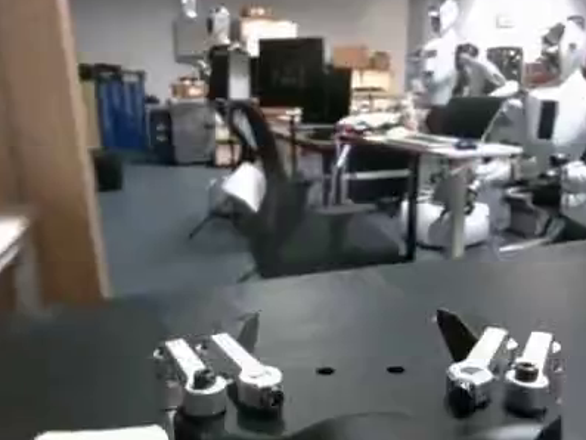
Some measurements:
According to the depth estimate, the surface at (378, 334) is 0.49 metres from the camera.
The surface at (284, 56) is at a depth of 2.38 metres.
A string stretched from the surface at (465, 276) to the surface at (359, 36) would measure 6.39 metres.
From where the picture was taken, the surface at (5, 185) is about 1.28 metres away.
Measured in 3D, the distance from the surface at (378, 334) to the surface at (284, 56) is 2.11 metres.
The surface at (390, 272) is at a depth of 0.64 metres.
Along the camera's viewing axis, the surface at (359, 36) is 6.44 metres out.
